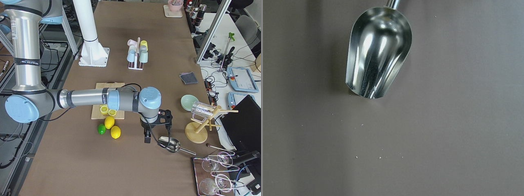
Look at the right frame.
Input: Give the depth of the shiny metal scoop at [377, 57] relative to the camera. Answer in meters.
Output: Looks like 0.378 meters.
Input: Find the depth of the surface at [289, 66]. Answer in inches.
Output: About 15.5 inches from the camera.
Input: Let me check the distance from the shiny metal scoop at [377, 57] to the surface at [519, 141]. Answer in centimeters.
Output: Close to 28.2 centimeters.
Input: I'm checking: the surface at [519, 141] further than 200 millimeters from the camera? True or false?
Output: true
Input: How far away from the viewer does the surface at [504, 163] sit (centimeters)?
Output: I'd estimate 40.6 centimeters.
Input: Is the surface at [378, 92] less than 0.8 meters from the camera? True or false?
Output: true
